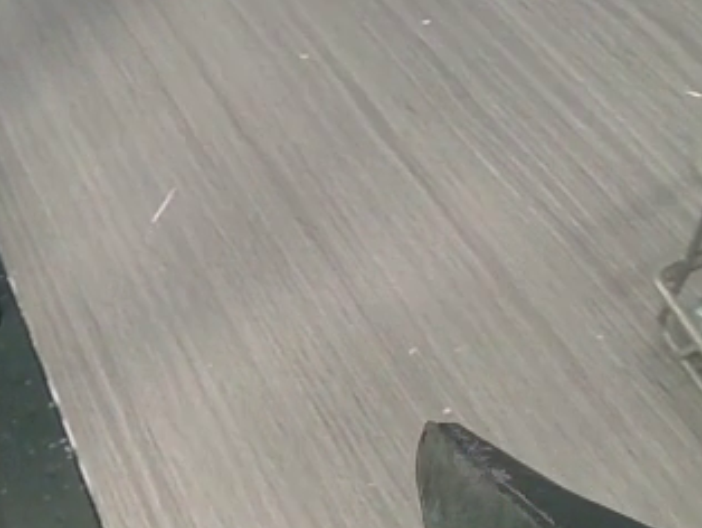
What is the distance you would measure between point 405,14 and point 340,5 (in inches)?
1.62

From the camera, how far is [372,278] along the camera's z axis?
45.4cm

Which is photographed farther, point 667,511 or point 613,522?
point 667,511

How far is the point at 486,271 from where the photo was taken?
0.448 metres

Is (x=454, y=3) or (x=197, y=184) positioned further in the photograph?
(x=454, y=3)

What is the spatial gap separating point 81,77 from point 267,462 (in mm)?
290

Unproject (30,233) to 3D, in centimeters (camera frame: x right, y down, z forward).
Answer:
(-19.0, -1.9, 50.0)

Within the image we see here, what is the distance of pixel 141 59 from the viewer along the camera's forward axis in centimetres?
55.5

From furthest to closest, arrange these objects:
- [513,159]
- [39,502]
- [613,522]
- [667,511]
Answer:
[513,159] → [39,502] → [667,511] → [613,522]

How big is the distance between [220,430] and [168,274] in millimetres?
98

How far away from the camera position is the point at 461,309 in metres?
0.440

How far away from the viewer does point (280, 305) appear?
0.455 m

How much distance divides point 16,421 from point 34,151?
18.0cm

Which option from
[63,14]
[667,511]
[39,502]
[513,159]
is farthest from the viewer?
[63,14]

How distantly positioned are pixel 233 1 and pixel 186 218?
162mm

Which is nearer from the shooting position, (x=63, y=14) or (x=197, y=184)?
(x=197, y=184)

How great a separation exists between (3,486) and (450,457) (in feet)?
1.179

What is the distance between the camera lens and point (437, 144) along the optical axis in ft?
1.606

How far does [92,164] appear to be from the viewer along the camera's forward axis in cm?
51.9

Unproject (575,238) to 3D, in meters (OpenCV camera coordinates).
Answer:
(0.108, -0.012, 0.450)

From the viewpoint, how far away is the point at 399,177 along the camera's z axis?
0.482m

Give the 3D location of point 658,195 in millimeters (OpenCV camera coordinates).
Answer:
(147, -32, 456)

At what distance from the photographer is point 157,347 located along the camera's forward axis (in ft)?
1.484
